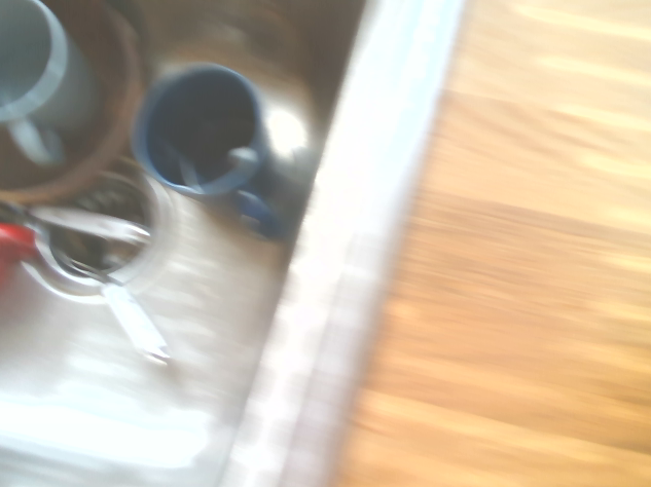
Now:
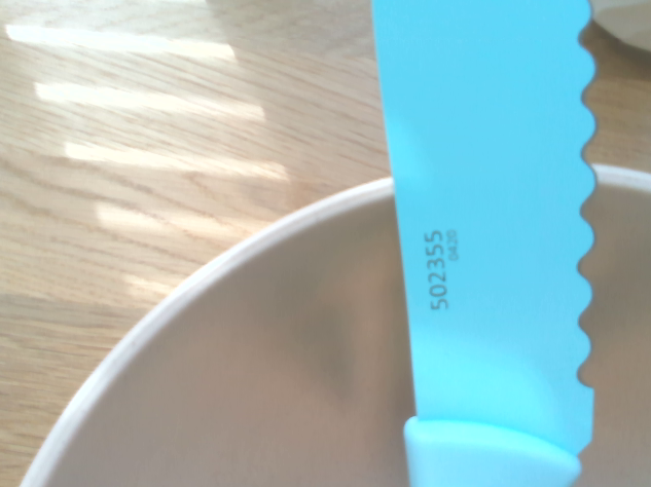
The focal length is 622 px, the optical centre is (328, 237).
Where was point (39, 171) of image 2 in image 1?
[535, 120]
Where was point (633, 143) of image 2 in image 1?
out of view
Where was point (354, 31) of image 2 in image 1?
out of view
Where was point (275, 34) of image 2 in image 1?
out of view
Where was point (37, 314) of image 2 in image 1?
[540, 223]
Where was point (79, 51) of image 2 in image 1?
[559, 29]
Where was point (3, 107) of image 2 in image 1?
[505, 68]
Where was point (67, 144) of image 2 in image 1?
[554, 101]
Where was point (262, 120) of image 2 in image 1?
out of view
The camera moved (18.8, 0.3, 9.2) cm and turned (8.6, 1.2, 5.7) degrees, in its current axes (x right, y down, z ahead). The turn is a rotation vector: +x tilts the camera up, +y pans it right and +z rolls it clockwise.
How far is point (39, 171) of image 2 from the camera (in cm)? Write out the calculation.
Match in image 1: (535, 120)
Lens distortion: small
Corrected for the turn = (535, 120) rotated by (-8.6, -1.2, -5.7) degrees = (509, 196)
Disparity in x = 509 - 39 = 470 px
Pixels from centre = 509 - 328 = 181 px
Depth = (focal length * move right - pixels from centre * move ahead) / disparity = (622 * 18.8 - 181 * 9.2) / 470 = (11693.6 - 1665.2) / 470 = 10028.4 / 470 = 21.3 cm
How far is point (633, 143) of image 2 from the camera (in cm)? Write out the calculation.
Match in image 1: out of view, so can't triangulate
Depth ≈ 21.7 cm
